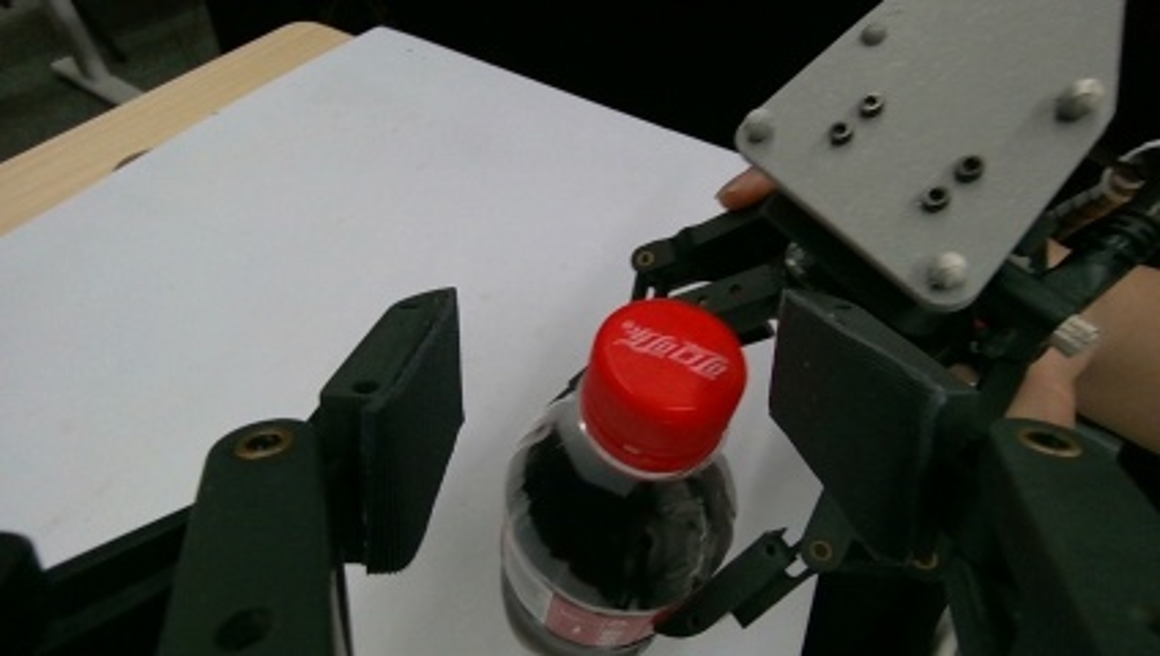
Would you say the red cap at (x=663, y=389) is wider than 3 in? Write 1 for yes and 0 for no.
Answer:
0
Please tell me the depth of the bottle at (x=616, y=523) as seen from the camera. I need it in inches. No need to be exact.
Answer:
5 in
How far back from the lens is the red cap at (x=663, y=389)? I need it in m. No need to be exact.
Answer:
0.11 m
